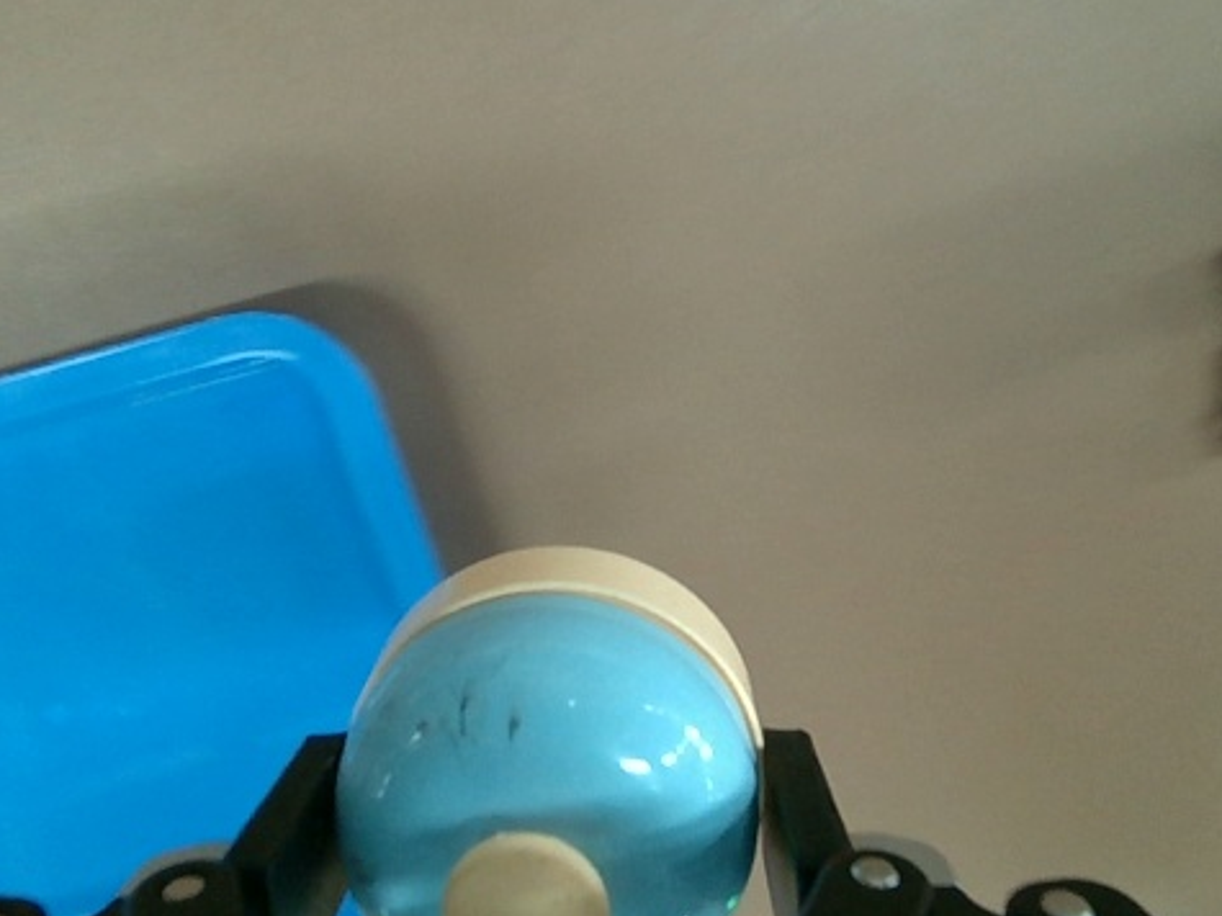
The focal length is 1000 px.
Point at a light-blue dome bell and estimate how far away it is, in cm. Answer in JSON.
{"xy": [551, 778], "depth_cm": 12.1}
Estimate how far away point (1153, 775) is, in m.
0.413
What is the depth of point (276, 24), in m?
0.306
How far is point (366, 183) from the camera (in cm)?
32.2
